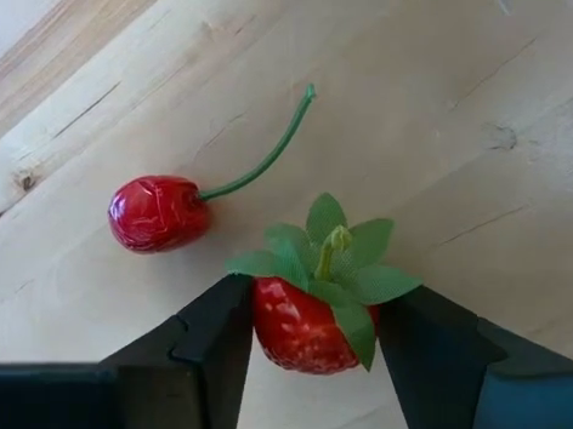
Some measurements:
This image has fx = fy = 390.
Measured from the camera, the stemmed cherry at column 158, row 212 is 3.9 in away.
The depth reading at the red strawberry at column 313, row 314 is 3.5 in.
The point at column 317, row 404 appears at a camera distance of 4.7 in.
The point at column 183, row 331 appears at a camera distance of 2.6 in.
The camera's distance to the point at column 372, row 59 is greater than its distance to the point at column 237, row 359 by 1.1 in.
